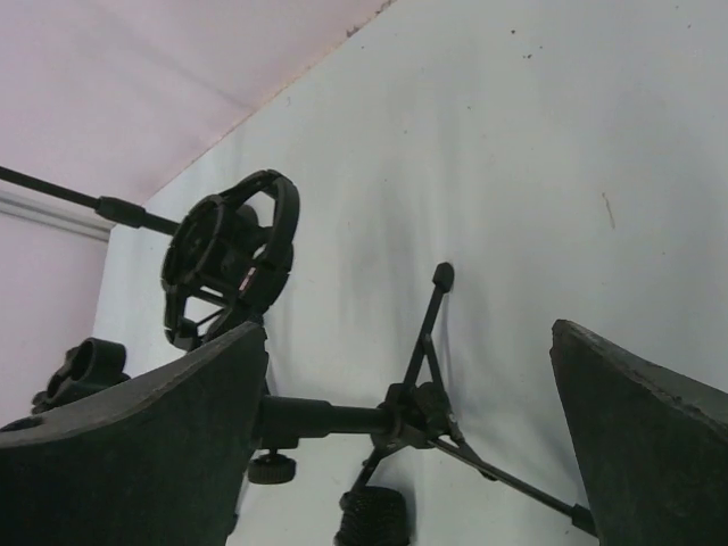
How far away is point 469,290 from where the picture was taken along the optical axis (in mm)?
348

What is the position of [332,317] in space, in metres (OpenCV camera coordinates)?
(-0.027, 0.041, 0.446)

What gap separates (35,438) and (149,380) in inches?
1.40

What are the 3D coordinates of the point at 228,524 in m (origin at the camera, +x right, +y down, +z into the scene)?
(-0.033, 0.061, 0.122)

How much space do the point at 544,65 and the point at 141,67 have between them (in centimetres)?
50.1

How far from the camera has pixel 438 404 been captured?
0.908 feet

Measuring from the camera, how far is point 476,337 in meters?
0.334

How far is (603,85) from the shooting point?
0.312 meters

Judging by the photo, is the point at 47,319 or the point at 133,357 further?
the point at 47,319

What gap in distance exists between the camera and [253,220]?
241 mm

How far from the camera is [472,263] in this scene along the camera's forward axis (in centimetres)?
35.2

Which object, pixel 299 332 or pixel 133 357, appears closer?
pixel 299 332

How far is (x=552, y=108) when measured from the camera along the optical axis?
1.106 feet

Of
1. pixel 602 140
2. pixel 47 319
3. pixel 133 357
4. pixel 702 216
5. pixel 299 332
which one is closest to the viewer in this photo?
pixel 702 216

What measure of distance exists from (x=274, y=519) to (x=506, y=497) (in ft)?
0.753

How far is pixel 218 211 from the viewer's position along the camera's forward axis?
24.0 centimetres

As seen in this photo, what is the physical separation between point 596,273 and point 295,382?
0.287m

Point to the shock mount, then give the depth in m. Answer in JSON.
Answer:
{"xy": [230, 256], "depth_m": 0.225}
